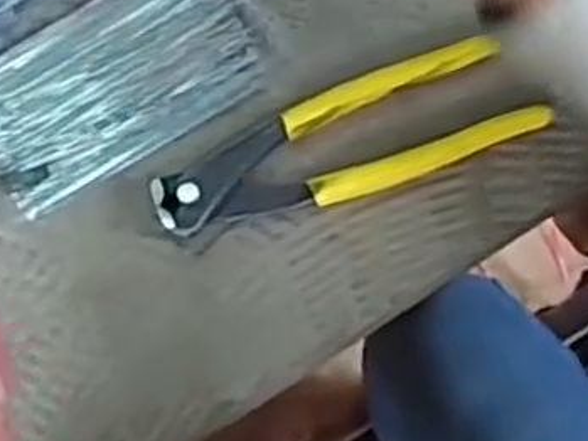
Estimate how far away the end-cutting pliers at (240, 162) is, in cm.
46.2
